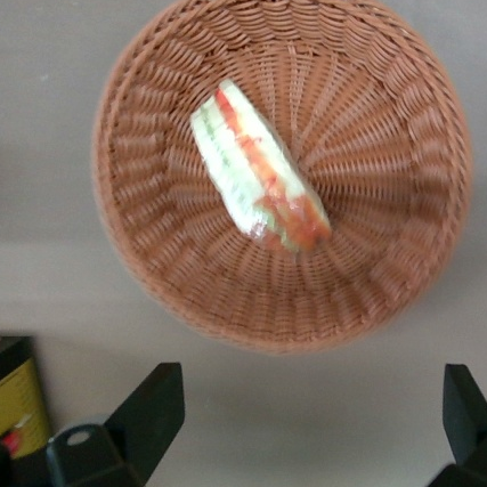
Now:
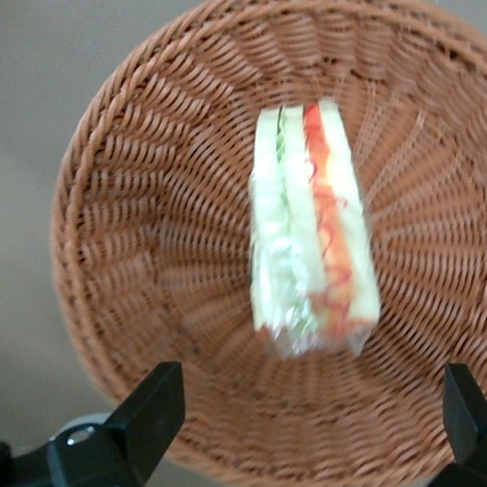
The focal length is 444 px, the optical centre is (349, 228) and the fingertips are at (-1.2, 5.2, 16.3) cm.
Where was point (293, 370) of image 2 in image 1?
[293, 266]
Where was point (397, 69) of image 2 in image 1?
[252, 28]
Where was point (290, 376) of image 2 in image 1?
[292, 271]
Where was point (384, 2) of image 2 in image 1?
out of view
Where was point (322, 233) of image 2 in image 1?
[253, 165]
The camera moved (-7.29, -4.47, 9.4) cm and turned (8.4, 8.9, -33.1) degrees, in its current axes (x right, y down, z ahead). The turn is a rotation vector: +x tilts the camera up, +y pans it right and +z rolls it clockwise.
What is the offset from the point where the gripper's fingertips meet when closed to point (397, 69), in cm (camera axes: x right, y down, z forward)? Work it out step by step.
Match in image 1: (252, 28)
Lens distortion: small
Without the rotation = (252, 28) rotated by (-8.4, -8.9, 33.1) degrees = (294, 57)
Shift in x = 294 - 397 = -103 px
Pixels from centre = 294 - 349 = -55 px
Depth = (focal length × move right - pixels from centre × move ahead) / shift = (444 × (-7.29) - (-55) × 9.4) / (-103) = (-3236.76 - (-517)) / (-103) = -2719.76 / (-103) = 26.4 cm
Right of the camera = (x - centre x) × depth / focal length = (397 - 349) × 26.4 / 444 = 2.9 cm
Down from the camera = (y - centre y) × depth / focal length = (69 - 228) × 26.4 / 444 = -9.5 cm
From the fingertips = (right, down, depth) - fingertips = (2.9, -9.5, 26.4) - (-1.2, 5.2, 16.3) = (4.1, -14.7, 10.1) cm
Between the fingers? no
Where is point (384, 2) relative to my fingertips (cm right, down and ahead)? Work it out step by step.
Match in image 1: out of view, so can't triangulate
Depth ≈ 23.1 cm
Right of the camera = (x - centre x) × depth / focal length = (384 - 349) × 23.1 / 444 = 1.8 cm
Down from the camera = (y - centre y) × depth / focal length = (2 - 228) × 23.1 / 444 = -11.8 cm
From the fingertips = (right, down, depth) - fingertips = (1.8, -11.8, 23.1) - (-1.2, 5.2, 16.3) = (3.0, -17.0, 6.8) cm
Between the fingers? no
